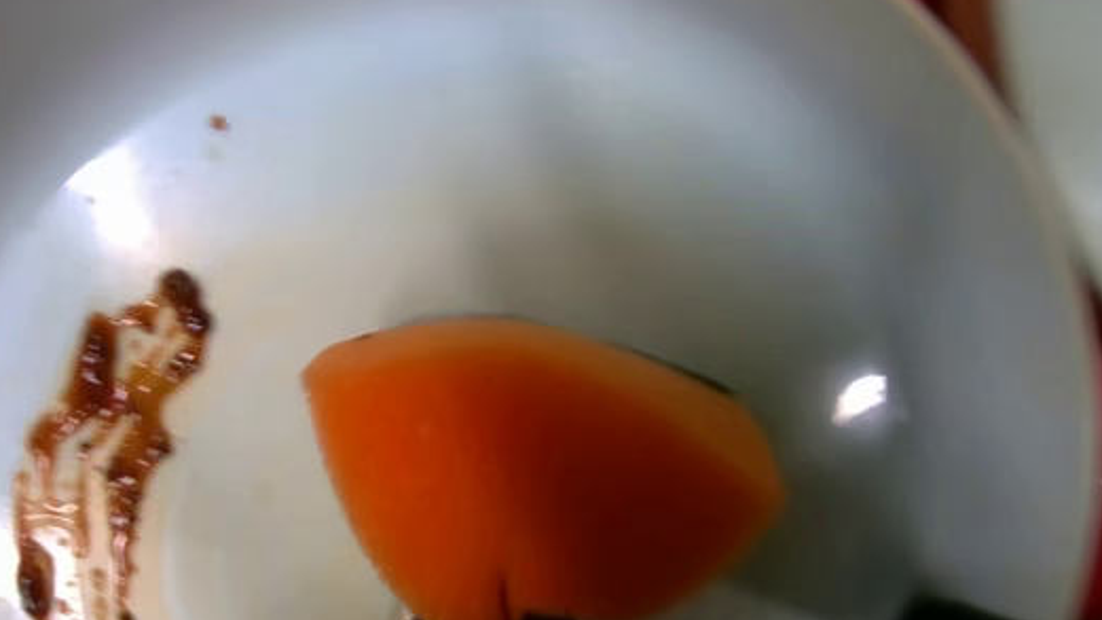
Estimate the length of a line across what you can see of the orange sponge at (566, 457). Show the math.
Physical size ≈ 6.2 cm
Endpoints: (351, 520), (741, 407)
Apparent size = √((741 - 351)² + (520 - 407)²) = 406 px
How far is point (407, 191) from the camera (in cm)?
9.5
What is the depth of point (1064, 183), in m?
0.107
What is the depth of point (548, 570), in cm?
9.1
